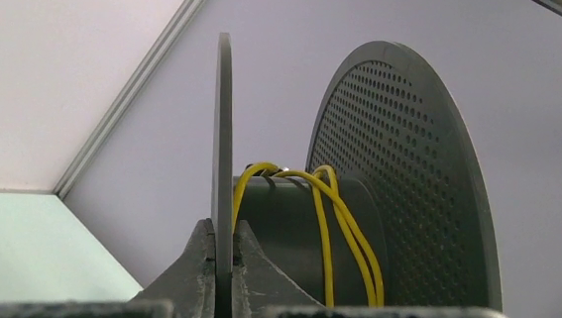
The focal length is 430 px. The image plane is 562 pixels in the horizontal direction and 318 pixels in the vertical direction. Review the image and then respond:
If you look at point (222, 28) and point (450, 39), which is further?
point (222, 28)

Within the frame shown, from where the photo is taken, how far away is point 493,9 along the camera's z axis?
86.4 centimetres

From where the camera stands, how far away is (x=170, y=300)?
0.251 ft

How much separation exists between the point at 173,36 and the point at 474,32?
630mm

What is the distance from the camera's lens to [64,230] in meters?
0.870

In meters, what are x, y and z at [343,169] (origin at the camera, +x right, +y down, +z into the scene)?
(0.027, 0.005, 0.197)

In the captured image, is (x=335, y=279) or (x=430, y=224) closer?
(x=430, y=224)

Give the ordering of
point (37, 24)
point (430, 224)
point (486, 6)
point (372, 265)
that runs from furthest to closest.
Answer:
point (486, 6) > point (37, 24) > point (372, 265) > point (430, 224)

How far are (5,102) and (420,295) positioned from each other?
834 millimetres

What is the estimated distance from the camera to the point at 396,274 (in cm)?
14.4

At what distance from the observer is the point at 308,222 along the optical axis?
0.182 metres

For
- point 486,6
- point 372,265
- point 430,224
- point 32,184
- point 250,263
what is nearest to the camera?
point 250,263

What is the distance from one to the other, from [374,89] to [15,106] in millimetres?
809

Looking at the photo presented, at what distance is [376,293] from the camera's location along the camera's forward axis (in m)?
0.153

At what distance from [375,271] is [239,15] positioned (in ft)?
2.984

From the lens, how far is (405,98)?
14.2 centimetres

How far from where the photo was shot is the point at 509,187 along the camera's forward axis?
2.701ft

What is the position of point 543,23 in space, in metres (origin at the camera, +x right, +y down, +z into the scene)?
(0.473, -0.246, 0.842)

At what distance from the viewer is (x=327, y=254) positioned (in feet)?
0.564

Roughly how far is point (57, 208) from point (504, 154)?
0.934m

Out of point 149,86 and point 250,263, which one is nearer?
point 250,263

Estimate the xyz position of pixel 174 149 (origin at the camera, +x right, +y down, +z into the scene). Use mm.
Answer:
(-250, -23, 980)

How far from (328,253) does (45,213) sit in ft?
2.894
